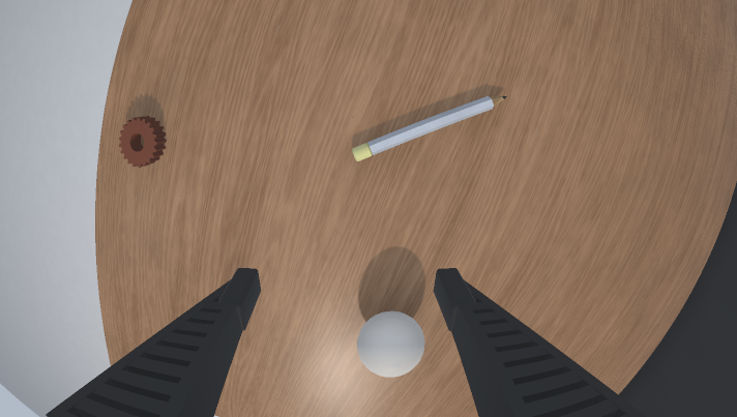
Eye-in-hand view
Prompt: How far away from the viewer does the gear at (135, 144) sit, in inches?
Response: Around 7.8 inches.

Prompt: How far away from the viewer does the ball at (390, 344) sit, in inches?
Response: Around 8.7 inches.

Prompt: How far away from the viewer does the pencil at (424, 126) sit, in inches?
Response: Around 8.3 inches.

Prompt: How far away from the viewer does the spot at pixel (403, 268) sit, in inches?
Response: Around 10.1 inches.

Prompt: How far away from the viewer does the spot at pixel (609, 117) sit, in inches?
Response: Around 8.9 inches.

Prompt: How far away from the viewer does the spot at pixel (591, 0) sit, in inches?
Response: Around 7.5 inches.

